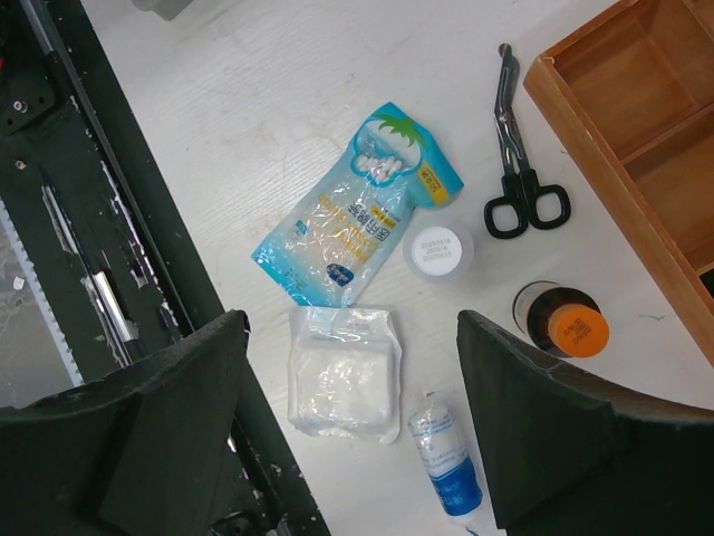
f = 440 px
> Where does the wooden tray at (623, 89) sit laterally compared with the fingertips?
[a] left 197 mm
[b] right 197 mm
[b]
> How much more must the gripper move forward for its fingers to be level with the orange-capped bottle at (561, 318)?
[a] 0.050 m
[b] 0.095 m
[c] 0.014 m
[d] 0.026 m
[a]
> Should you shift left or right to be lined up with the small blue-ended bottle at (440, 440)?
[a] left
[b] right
[b]
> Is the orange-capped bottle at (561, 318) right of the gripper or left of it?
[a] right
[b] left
[a]
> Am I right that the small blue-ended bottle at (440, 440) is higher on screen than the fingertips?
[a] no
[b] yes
[a]
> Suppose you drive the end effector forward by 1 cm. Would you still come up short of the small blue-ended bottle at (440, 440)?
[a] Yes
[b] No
[a]
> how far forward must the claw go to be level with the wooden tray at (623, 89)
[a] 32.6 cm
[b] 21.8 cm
[b]
